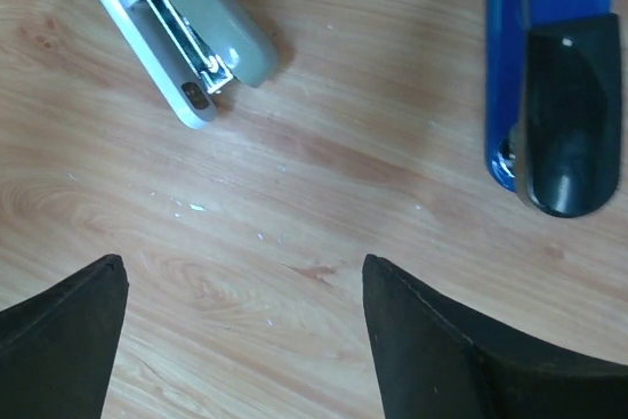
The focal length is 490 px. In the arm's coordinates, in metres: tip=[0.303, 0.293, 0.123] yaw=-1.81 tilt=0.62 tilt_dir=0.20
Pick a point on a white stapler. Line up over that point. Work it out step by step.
White stapler: at (200, 43)
Going straight down, the gripper lands at: (297, 176)
Error right in the image ≈ -0.040 m
Error up in the image ≈ 0.064 m
Image right, in the arm's axes = (cos(yaw), sin(yaw)) = (cos(-1.81), sin(-1.81)) = (-0.237, -0.972)
Image up, in the arm's axes = (-sin(yaw), cos(yaw)) = (0.972, -0.237)
Move = error right * image right + error up * image up = -0.040 * (-0.237, -0.972) + 0.064 * (0.972, -0.237) = (0.072, 0.024) m
Goal = tip + move = (0.303, 0.293) + (0.072, 0.024) = (0.375, 0.317) m
Distance to move = sqrt(0.072^2 + 0.024^2) = 0.076 m
Already lined up (within 0.02 m)? 0.076 >= 0.02, so no
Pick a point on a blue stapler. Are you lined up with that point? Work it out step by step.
Blue stapler: at (553, 144)
Going straight down, the gripper lands at: (297, 176)
Error right in the image ≈ 0.095 m
Error up in the image ≈ 0.032 m
Image right, in the arm's axes = (cos(yaw), sin(yaw)) = (cos(-1.81), sin(-1.81)) = (-0.237, -0.972)
Image up, in the arm's axes = (-sin(yaw), cos(yaw)) = (0.972, -0.237)
Move = error right * image right + error up * image up = 0.095 * (-0.237, -0.972) + 0.032 * (0.972, -0.237) = (0.009, -0.100) m
Goal = tip + move = (0.303, 0.293) + (0.009, -0.100) = (0.312, 0.193) m
Distance to move = sqrt(0.009^2 + (-0.100)^2) = 0.100 m
Lined up (within 0.02 m)? 0.100 >= 0.02, so no
